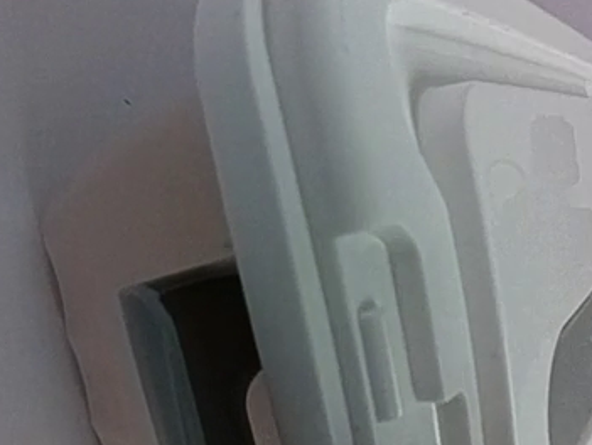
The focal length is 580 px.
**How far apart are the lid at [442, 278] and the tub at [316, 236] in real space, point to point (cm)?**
roughly 2.2 cm

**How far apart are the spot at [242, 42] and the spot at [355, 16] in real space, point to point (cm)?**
roughly 1.7 cm

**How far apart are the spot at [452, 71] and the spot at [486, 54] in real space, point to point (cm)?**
roughly 2.1 cm

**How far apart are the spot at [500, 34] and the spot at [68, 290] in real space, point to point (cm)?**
roughly 15.5 cm

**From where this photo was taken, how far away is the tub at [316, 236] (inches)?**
About 2.7 in from the camera.

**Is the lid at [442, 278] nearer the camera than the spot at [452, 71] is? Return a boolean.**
true

